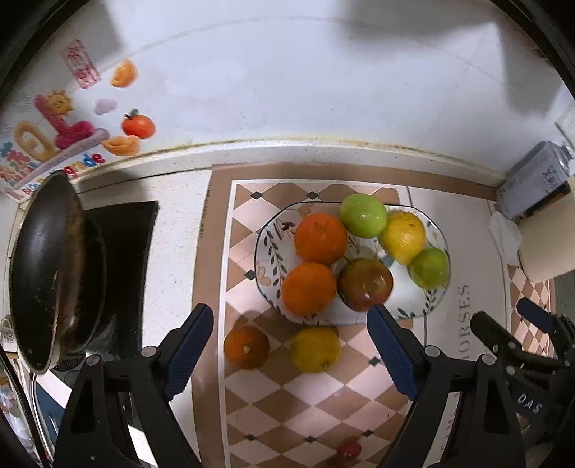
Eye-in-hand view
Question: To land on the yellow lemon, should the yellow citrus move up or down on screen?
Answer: Down

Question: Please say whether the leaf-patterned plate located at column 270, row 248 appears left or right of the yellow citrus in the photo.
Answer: Left

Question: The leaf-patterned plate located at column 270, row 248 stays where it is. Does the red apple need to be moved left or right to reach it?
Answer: Left

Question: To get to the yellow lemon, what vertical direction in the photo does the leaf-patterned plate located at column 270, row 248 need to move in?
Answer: Down

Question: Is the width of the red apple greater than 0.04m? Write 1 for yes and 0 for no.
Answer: 1

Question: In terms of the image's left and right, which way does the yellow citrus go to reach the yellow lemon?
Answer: Left

